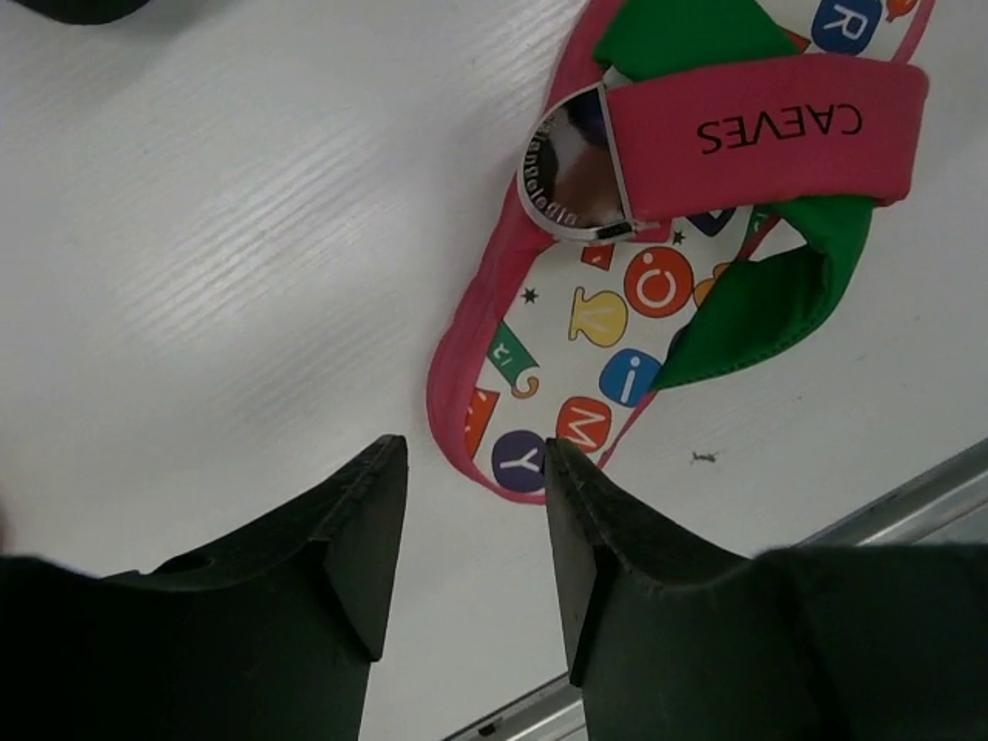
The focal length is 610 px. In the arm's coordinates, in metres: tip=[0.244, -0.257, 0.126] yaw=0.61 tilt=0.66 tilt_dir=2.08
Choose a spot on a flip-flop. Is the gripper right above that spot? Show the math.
Flip-flop: at (690, 107)
Going straight down, the gripper lands at: (466, 372)
Gap right in the picture ≈ 0.066 m
Gap up in the picture ≈ 0.087 m
Picture right, in the arm's axes = (cos(yaw), sin(yaw)) = (cos(0.61), sin(0.61)) = (0.820, 0.573)
Picture up, in the arm's axes = (-sin(yaw), cos(yaw)) = (-0.573, 0.820)
Move = gap right × picture right + gap up × picture up = 0.066 × (0.820, 0.573) + 0.087 × (-0.573, 0.820) = (0.004, 0.109) m
Goal = tip + move = (0.244, -0.257) + (0.004, 0.109) = (0.248, -0.148) m
Distance to move = √(0.004² + 0.109²) = 0.109 m
Lined up (within 0.02 m)? 0.109 ≥ 0.02, so no
